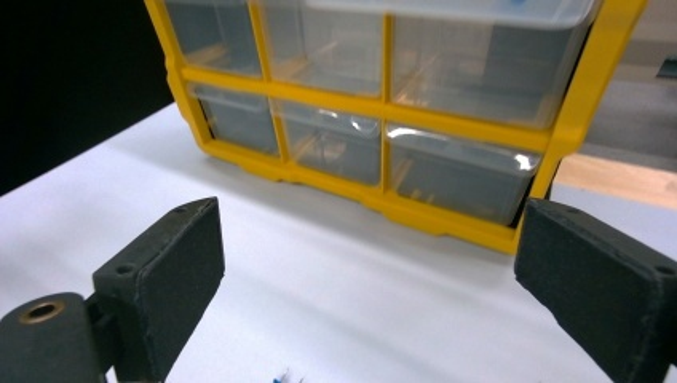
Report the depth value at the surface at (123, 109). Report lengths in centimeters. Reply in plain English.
The surface at (123, 109) sits about 130.6 cm away.
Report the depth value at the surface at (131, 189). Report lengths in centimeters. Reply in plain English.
The surface at (131, 189) sits about 41.9 cm away.
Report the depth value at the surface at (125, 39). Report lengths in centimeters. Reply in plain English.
The surface at (125, 39) sits about 122.0 cm away.
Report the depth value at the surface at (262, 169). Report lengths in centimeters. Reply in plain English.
The surface at (262, 169) sits about 40.3 cm away.
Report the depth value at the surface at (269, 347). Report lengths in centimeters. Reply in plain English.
The surface at (269, 347) sits about 25.8 cm away.
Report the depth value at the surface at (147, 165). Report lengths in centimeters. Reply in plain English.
The surface at (147, 165) sits about 45.6 cm away.
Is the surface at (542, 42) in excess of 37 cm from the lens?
No
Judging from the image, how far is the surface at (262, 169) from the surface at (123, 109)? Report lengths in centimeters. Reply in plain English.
Around 119.2 cm.
